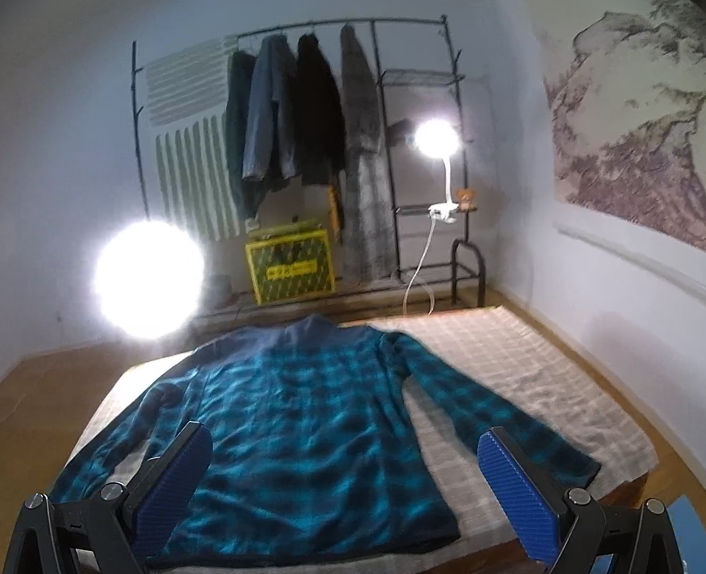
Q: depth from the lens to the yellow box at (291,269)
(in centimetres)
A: 132.7 centimetres
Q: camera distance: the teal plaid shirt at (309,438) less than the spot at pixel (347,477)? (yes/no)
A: No
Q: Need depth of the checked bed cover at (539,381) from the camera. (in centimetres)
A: 47.2 centimetres
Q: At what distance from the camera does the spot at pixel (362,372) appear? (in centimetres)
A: 63.5 centimetres
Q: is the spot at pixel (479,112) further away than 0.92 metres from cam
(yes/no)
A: Yes
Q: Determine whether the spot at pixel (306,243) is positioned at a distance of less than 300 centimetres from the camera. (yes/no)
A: Yes
